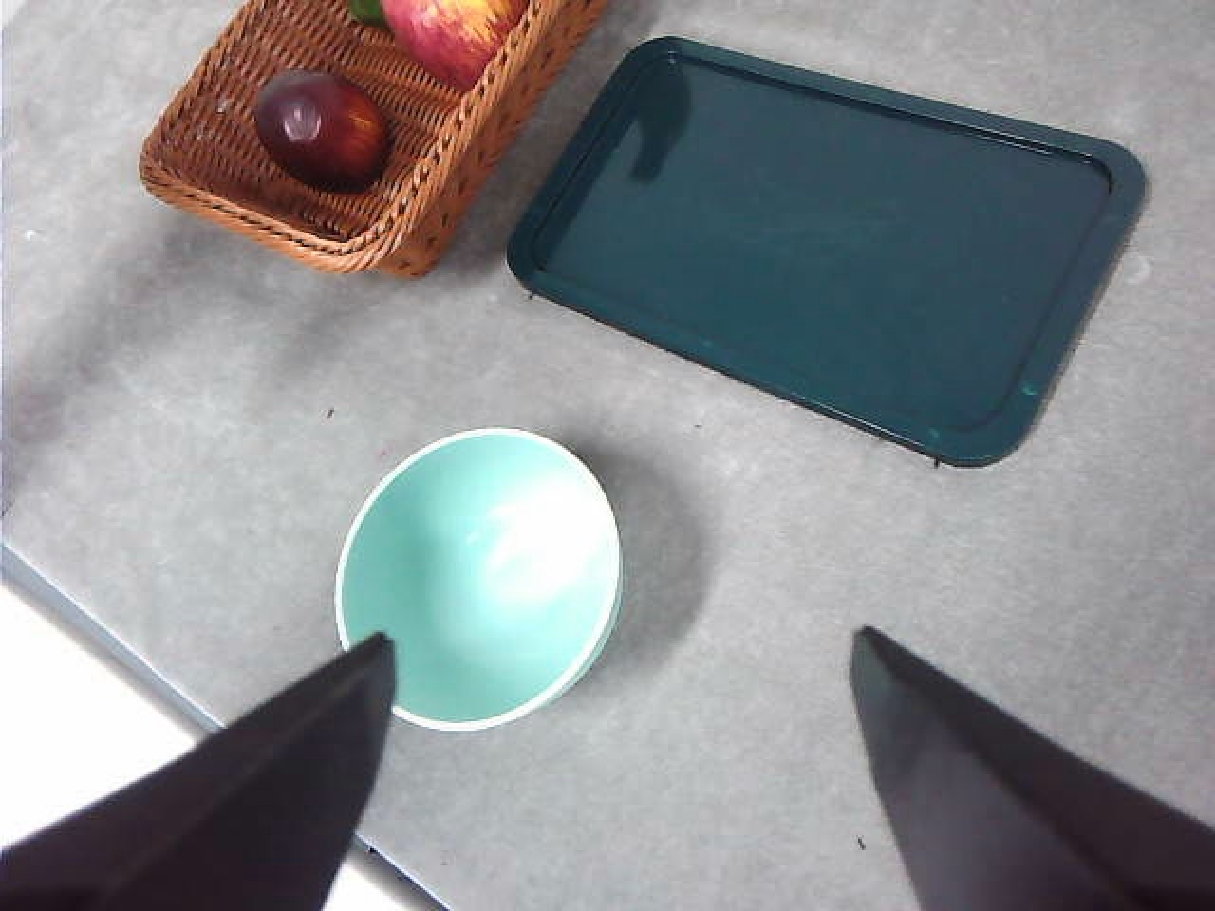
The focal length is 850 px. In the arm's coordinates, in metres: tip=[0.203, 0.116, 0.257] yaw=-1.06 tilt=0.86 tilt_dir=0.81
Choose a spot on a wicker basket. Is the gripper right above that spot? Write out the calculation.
Wicker basket: at (409, 200)
Where the gripper would land: (815, 784)
Offset right in the picture ≈ -0.159 m
Offset up in the picture ≈ 0.253 m
Picture right, in the arm's axes = (cos(yaw), sin(yaw)) = (cos(-1.06), sin(-1.06)) = (0.489, -0.872)
Picture up, in the arm's axes = (-sin(yaw), cos(yaw)) = (0.872, 0.489)
Move = offset right × picture right + offset up × picture up = -0.159 × (0.489, -0.872) + 0.253 × (0.872, 0.489) = (0.143, 0.262) m
Goal = tip + move = (0.203, 0.116) + (0.143, 0.262) = (0.346, 0.378) m
Length of the move = √(0.143² + 0.262²) = 0.298 m
Lined up (within 0.02 m)? 0.298 ≥ 0.02, so no
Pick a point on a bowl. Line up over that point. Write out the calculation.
Bowl: at (479, 576)
Where the gripper would land: (815, 784)
Offset right in the picture ≈ -0.143 m
Offset up in the picture ≈ 0.089 m
Picture right, in the arm's axes = (cos(yaw), sin(yaw)) = (cos(-1.06), sin(-1.06)) = (0.489, -0.872)
Picture up, in the arm's axes = (-sin(yaw), cos(yaw)) = (0.872, 0.489)
Move = offset right × picture right + offset up × picture up = -0.143 × (0.489, -0.872) + 0.089 × (0.872, 0.489) = (0.008, 0.168) m
Goal = tip + move = (0.203, 0.116) + (0.008, 0.168) = (0.211, 0.284) m
Length of the move = √(0.008² + 0.168²) = 0.168 m
Already lined up (within 0.02 m)? 0.168 ≥ 0.02, so no
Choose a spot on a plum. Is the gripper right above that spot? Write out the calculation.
Plum: at (325, 130)
Where the gripper would land: (815, 784)
Offset right in the picture ≈ -0.218 m
Offset up in the picture ≈ 0.318 m
Picture right, in the arm's axes = (cos(yaw), sin(yaw)) = (cos(-1.06), sin(-1.06)) = (0.489, -0.872)
Picture up, in the arm's axes = (-sin(yaw), cos(yaw)) = (0.872, 0.489)
Move = offset right × picture right + offset up × picture up = -0.218 × (0.489, -0.872) + 0.318 × (0.872, 0.489) = (0.171, 0.346) m
Goal = tip + move = (0.203, 0.116) + (0.171, 0.346) = (0.374, 0.462) m
Length of the move = √(0.171² + 0.346²) = 0.386 m
Lined up (within 0.02 m)? 0.386 ≥ 0.02, so no
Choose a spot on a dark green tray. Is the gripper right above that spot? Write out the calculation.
Dark green tray: at (826, 236)
Where the gripper would land: (815, 784)
Offset right in the picture ≈ 0.027 m
Offset up in the picture ≈ 0.239 m
Picture right, in the arm's axes = (cos(yaw), sin(yaw)) = (cos(-1.06), sin(-1.06)) = (0.489, -0.872)
Picture up, in the arm's axes = (-sin(yaw), cos(yaw)) = (0.872, 0.489)
Move = offset right × picture right + offset up × picture up = 0.027 × (0.489, -0.872) + 0.239 × (0.872, 0.489) = (0.222, 0.093) m
Goal = tip + move = (0.203, 0.116) + (0.222, 0.093) = (0.425, 0.209) m
Length of the move = √(0.222² + 0.093²) = 0.241 m
Lined up (within 0.02 m)? 0.241 ≥ 0.02, so no
